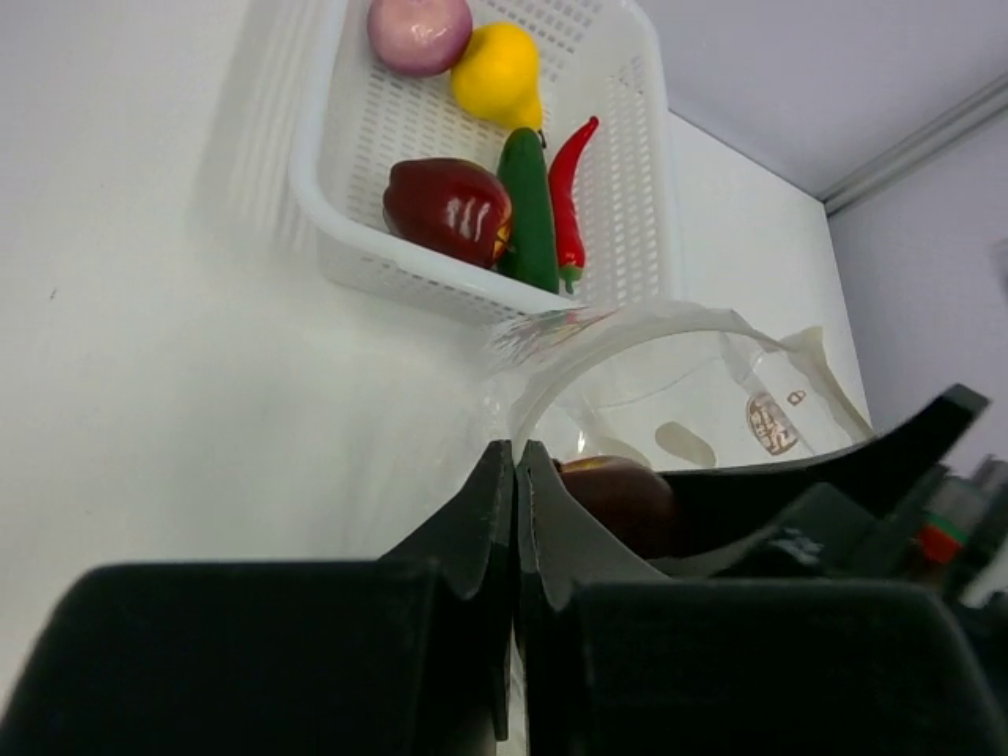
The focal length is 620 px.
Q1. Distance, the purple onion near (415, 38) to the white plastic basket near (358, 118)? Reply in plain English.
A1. From the purple onion near (415, 38) to the white plastic basket near (358, 118) it is 7.2 cm.

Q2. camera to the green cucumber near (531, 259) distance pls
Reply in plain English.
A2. The green cucumber near (531, 259) has a depth from the camera of 44.2 cm.

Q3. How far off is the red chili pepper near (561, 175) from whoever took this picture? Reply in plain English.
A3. The camera sees the red chili pepper near (561, 175) at a depth of 51.6 cm.

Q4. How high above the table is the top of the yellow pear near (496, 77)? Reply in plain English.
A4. Measured up from the table, the highest point of the yellow pear near (496, 77) is at 7.1 cm.

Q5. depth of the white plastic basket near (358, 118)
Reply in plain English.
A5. The camera is separated from the white plastic basket near (358, 118) by 46.0 cm.

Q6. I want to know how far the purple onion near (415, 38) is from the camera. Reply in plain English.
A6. The camera is separated from the purple onion near (415, 38) by 45.2 cm.

